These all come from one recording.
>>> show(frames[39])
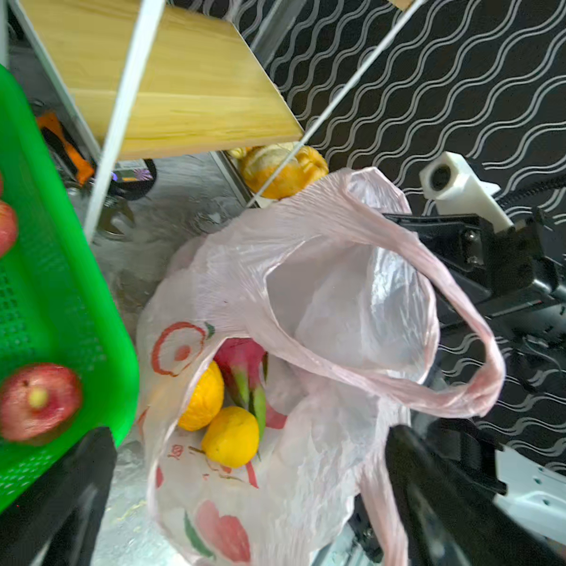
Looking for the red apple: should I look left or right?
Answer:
left
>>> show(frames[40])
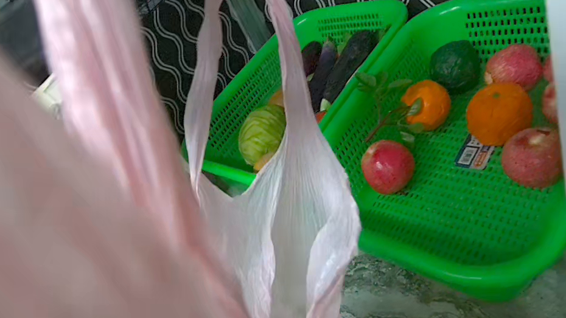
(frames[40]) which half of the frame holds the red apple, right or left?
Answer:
right
